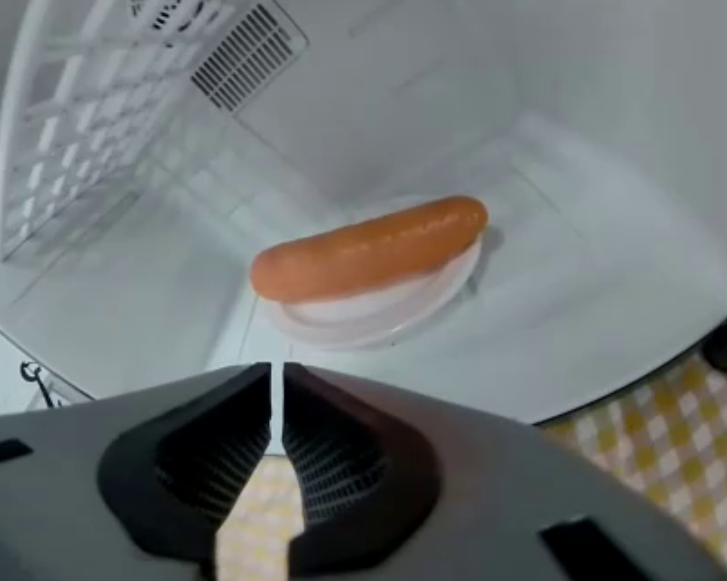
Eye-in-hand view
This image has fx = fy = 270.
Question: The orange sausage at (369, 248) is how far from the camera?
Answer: 6.6 inches

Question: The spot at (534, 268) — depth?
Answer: 5.1 inches

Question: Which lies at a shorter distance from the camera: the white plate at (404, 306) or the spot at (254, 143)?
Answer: the white plate at (404, 306)

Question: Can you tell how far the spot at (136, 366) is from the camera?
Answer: 7.0 inches

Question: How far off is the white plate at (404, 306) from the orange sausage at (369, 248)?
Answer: 1.6 inches

